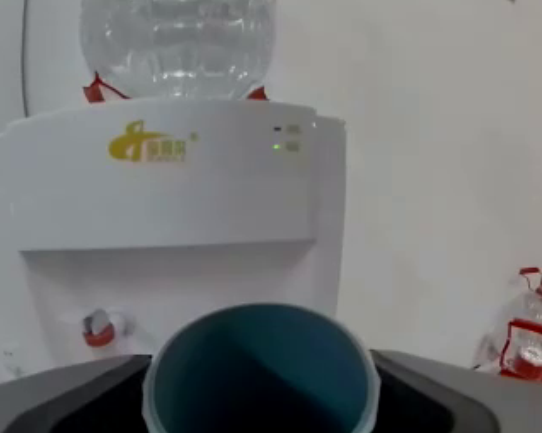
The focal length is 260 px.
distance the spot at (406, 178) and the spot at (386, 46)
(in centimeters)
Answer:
~29.7 cm
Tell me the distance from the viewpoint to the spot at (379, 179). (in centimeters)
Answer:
~53.2 cm
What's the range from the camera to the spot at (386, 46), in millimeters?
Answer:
~487 mm
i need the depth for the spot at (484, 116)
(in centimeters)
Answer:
~57.9 cm
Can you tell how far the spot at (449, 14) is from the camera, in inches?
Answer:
~19.9 in
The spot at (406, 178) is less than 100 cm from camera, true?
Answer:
yes
